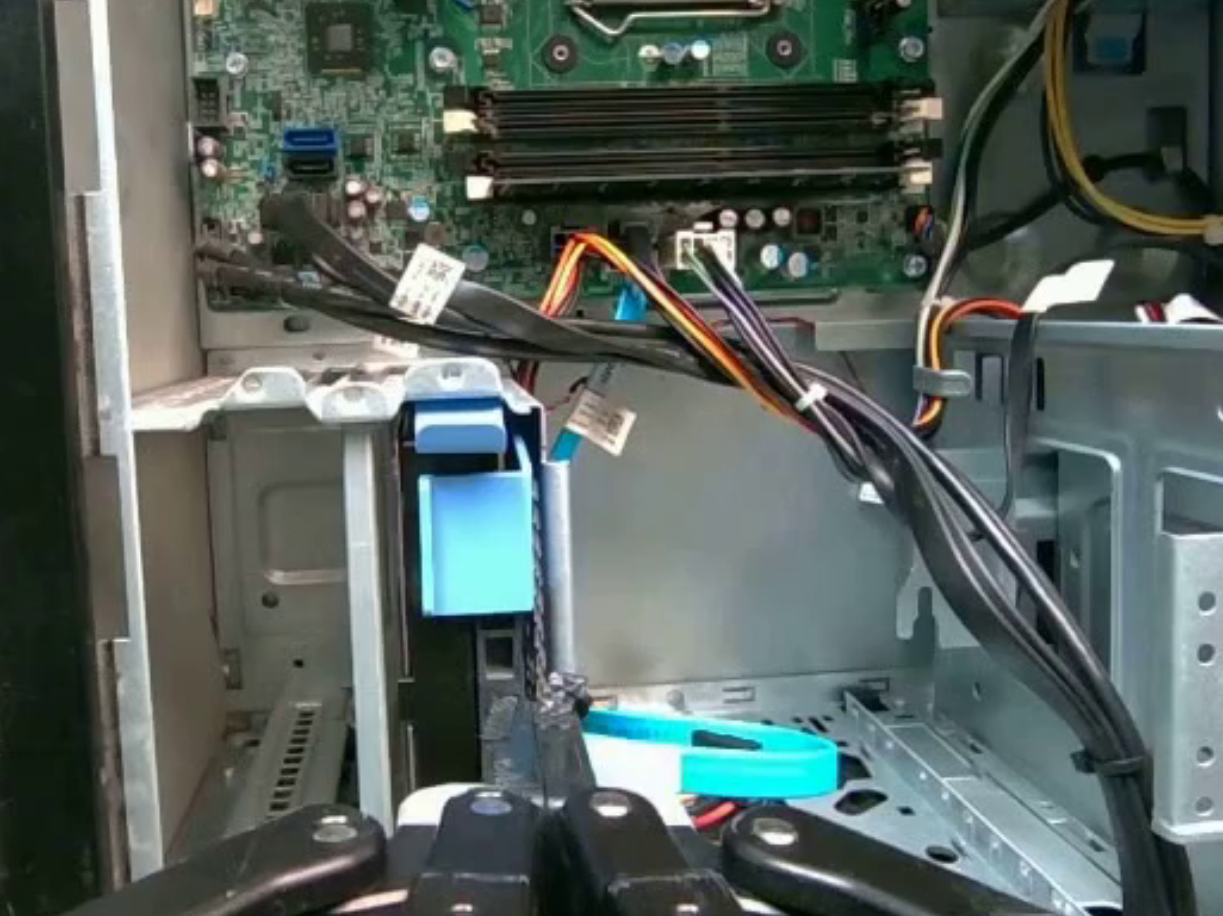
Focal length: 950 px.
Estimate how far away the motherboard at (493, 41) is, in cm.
31.1
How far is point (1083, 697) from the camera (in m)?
0.214
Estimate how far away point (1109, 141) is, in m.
0.330
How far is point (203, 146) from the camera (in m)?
0.297
